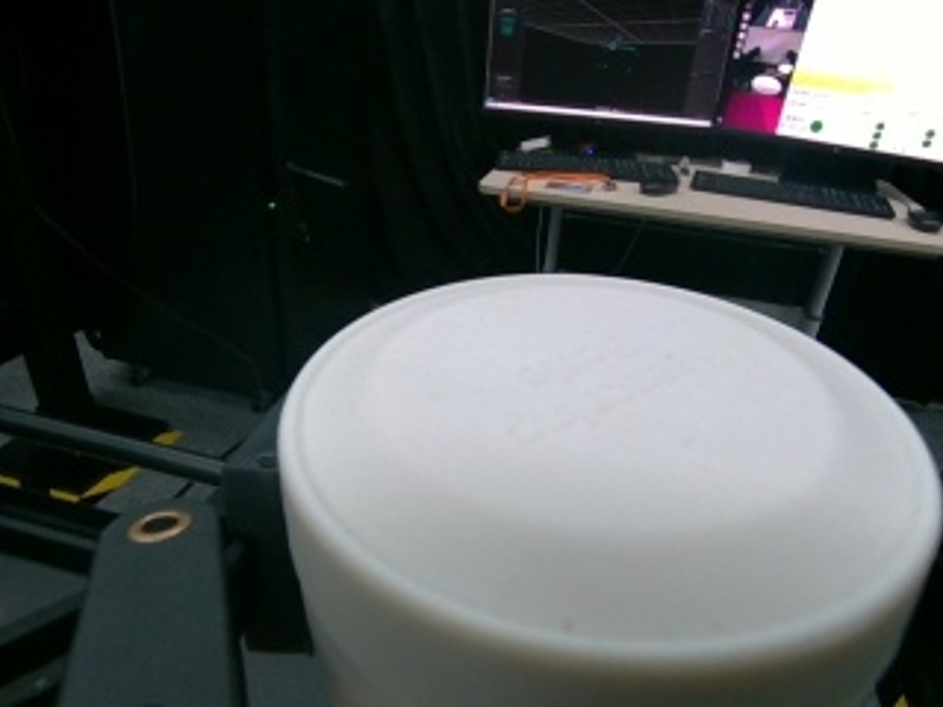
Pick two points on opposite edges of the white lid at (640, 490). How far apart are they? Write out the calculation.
Actual span ≈ 7.0 cm
Opposite edges: (284, 490), (941, 490)
Span in the image = 941 - 284 = 657 px
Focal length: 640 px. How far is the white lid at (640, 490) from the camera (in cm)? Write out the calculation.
Depth = focal length × actual span / span in the image = 640 × 7.0 / 657 = 6.8 cm
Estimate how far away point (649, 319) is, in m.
0.095
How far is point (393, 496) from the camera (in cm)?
6.5
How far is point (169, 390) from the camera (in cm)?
187.6
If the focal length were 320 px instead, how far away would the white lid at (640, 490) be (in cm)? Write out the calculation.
Depth = focal length × actual span / span in the image = 320 × 7.0 / 657 = 3.4 cm
